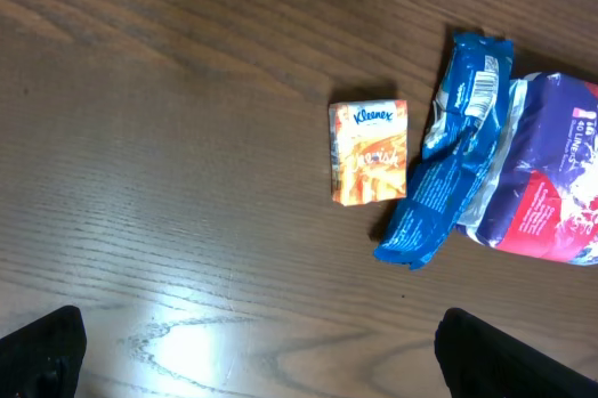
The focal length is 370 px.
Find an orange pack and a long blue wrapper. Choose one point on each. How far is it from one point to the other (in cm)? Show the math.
Orange pack: pixel (368, 123), depth ≈ 25.9 cm
Long blue wrapper: pixel (473, 97), depth ≈ 26.8 cm
Gap in the image plane ≈ 8.3 cm
Depth gap = 26.8 − 25.9 = 0.9 cm
Straight-line distance = √(gap in the image plane² + depth gap²) = √(8.3² + 0.9²) = 8.3 cm
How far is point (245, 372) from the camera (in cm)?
32.1
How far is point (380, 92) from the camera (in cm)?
28.9
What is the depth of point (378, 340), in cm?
34.1
